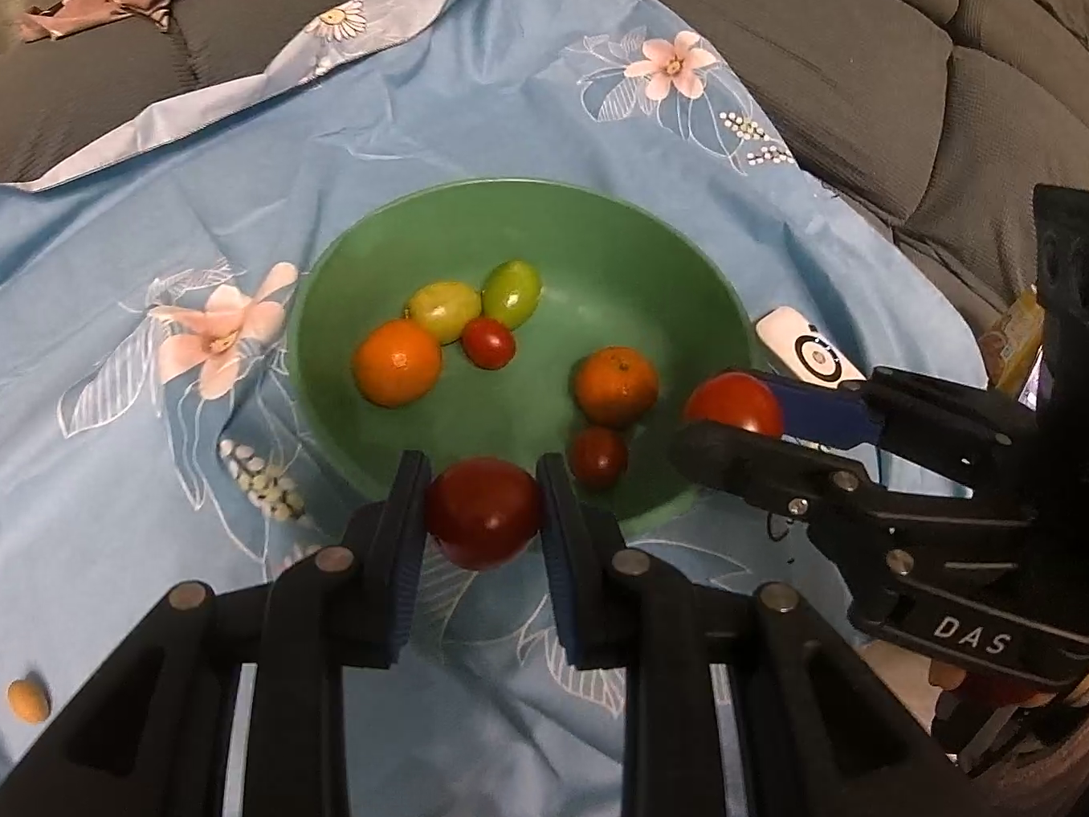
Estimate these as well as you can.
which way does the green bowl at column 623, row 277 need to move to get to the blue flowered cloth at column 75, row 422? left or right? left
Which way, left or right, should the small red tomato at column 489, row 345 be dragged across the image to reach the blue flowered cloth at column 75, row 422? left
Is the small red tomato at column 489, row 345 too wide to fit in a gripper that opens to 1.6 centimeters? yes
From what you can see on screen, is the blue flowered cloth at column 75, row 422 up or down from the green bowl at column 623, row 277? down
